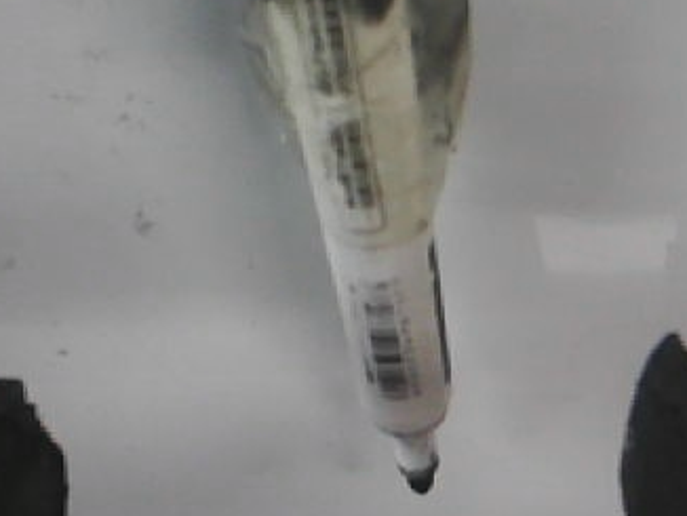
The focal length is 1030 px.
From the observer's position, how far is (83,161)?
0.151 m

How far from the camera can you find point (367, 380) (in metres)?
0.150

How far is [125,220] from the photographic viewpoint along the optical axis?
0.517ft

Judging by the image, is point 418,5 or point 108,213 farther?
point 108,213

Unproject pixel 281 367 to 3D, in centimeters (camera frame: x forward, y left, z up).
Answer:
(17.8, 1.1, -1.9)

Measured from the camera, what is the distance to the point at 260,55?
4.92 inches

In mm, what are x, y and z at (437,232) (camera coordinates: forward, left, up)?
(163, -15, 4)

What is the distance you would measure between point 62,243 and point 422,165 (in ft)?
0.206

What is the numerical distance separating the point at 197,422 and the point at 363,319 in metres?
0.057

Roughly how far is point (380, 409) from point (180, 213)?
42 millimetres

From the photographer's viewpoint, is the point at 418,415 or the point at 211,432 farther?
the point at 211,432

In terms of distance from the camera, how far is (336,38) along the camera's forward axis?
4.30 inches

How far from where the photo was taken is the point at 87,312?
168 millimetres

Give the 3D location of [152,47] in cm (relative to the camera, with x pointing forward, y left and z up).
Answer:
(14.1, 2.6, 2.9)

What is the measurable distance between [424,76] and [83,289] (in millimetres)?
72

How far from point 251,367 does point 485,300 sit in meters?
0.042

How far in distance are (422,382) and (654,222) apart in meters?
0.047

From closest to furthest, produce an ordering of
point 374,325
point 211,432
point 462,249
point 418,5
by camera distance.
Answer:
point 418,5
point 374,325
point 462,249
point 211,432

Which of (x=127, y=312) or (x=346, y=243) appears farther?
(x=127, y=312)

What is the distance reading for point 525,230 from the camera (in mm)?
164

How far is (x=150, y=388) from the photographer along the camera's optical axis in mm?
180

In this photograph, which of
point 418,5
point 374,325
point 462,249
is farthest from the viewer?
point 462,249

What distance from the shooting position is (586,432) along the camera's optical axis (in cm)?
19.4
